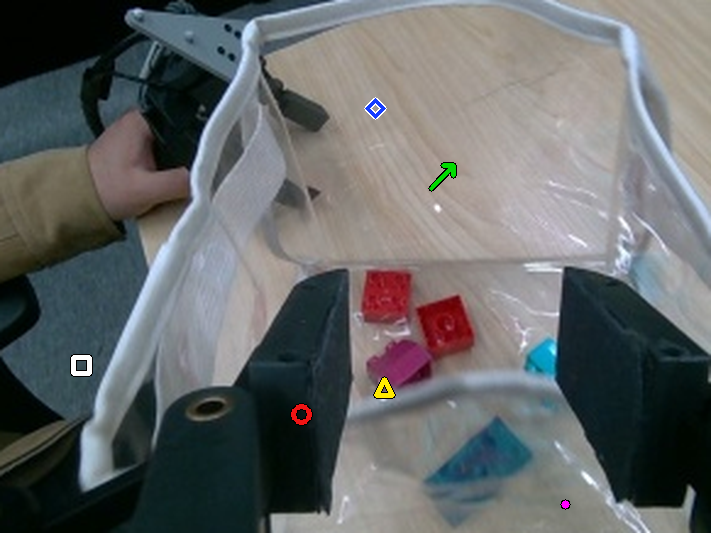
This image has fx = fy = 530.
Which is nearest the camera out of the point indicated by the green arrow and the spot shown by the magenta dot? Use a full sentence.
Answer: Of the two, the point indicated by the green arrow and the spot shown by the magenta dot, the one nearest the camera is the spot shown by the magenta dot.
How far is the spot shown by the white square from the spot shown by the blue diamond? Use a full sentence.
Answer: The spot shown by the blue diamond lies at a distance from the spot shown by the white square of about 961 mm.
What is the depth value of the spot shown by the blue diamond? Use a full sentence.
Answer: Measured from the camera, the spot shown by the blue diamond is 464 mm away.
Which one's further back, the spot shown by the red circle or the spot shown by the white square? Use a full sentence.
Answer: Between the spot shown by the red circle and the spot shown by the white square, the object deeper in the scene is the spot shown by the white square.
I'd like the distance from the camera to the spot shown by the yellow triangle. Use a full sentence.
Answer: From the viewpoint of this photo, the spot shown by the yellow triangle is 317 mm away.
